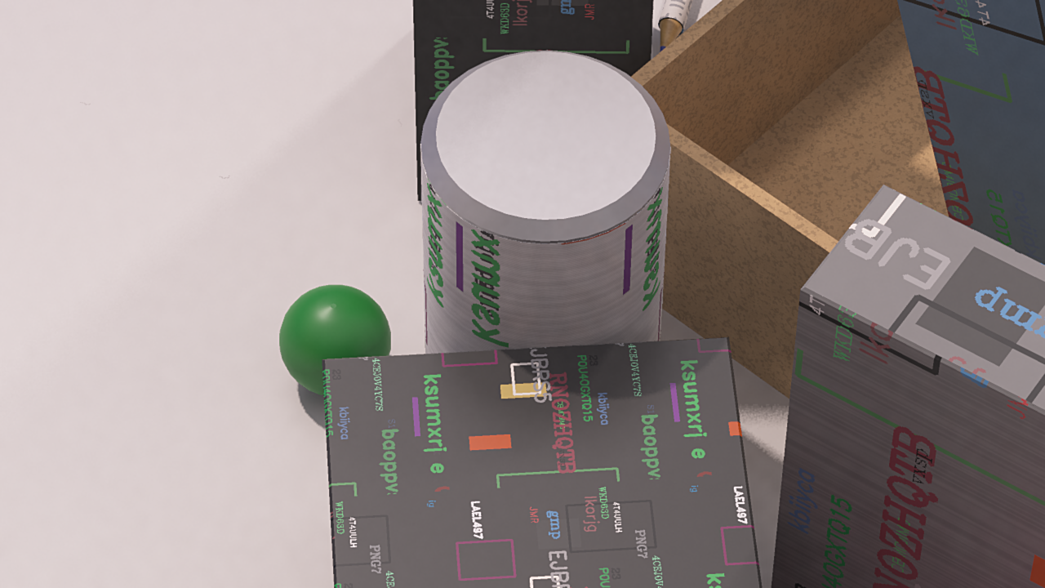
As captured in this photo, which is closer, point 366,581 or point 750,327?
point 366,581

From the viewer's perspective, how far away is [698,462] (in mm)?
1044

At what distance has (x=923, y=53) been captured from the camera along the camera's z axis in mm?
1089

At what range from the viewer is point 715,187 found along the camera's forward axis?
1.108 m

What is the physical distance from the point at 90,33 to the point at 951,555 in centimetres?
36.3

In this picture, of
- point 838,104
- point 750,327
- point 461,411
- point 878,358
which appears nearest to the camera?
point 878,358

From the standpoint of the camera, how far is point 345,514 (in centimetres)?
103.4

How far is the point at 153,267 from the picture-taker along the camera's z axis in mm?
1178

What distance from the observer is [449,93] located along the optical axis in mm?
1060

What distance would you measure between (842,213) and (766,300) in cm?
7.3

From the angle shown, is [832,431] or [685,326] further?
[685,326]

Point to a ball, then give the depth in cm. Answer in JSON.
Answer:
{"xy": [331, 331], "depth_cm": 112.5}

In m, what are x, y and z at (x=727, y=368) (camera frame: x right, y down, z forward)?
(0.055, 0.020, 1.063)

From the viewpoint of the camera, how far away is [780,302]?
1120 millimetres

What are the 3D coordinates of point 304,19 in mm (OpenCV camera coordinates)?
(-68, -85, 1239)

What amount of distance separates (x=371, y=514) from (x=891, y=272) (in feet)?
0.517

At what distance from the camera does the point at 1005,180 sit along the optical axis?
1098 mm

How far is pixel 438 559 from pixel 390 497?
0.91 inches
